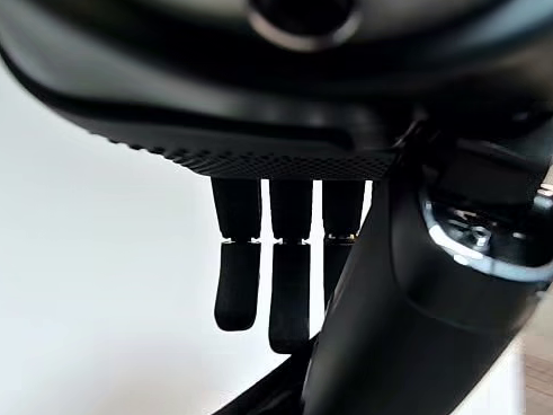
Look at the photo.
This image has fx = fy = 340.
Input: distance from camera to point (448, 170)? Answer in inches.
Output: 2.2
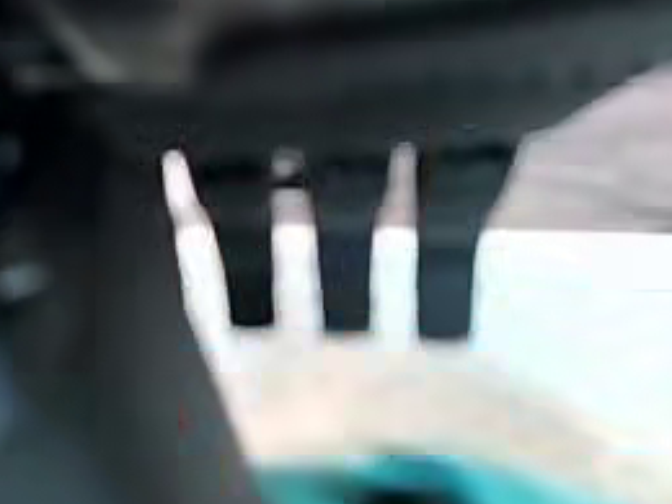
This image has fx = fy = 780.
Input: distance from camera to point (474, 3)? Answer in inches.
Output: 2.1
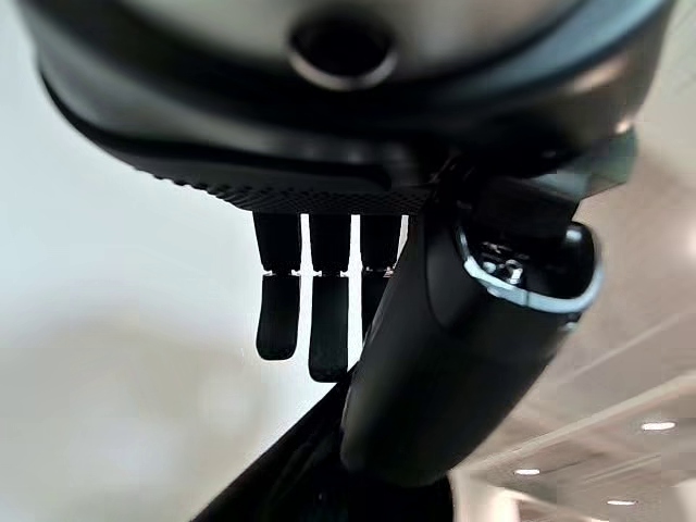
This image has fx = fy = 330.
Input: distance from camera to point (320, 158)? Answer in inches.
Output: 2.2
